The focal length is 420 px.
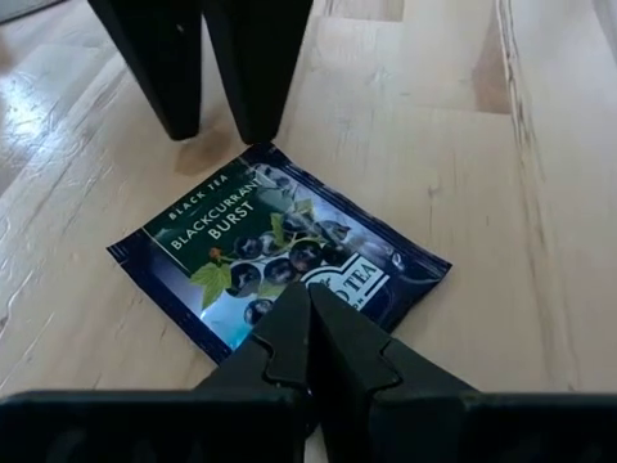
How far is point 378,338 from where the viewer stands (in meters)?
0.075

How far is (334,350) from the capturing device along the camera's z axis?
7.4cm

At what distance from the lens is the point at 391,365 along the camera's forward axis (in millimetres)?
65

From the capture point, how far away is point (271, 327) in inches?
3.08

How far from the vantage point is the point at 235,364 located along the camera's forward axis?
0.064 m

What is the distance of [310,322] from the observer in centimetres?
8.4

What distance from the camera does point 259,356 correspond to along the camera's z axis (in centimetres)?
6.6

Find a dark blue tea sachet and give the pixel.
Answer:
(279, 251)

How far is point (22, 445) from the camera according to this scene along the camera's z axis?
0.105ft

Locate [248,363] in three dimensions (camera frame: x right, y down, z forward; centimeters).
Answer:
(-0.9, 2.0, 6.4)

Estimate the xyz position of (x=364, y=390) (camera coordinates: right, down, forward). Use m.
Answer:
(0.008, 0.023, 0.061)
